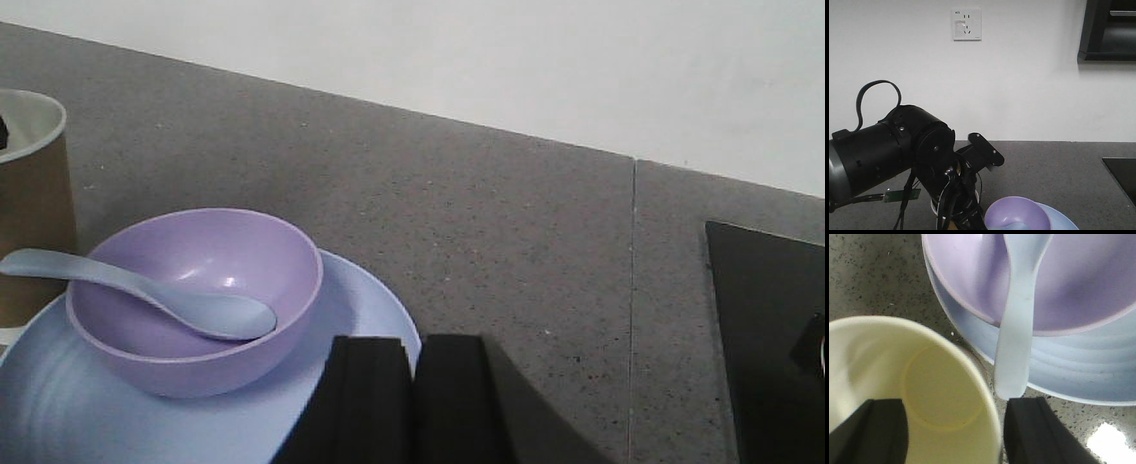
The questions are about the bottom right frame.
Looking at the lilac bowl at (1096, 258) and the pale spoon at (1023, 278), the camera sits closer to the pale spoon.
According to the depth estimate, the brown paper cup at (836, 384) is 15 cm from the camera.
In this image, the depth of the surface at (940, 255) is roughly 19 cm.
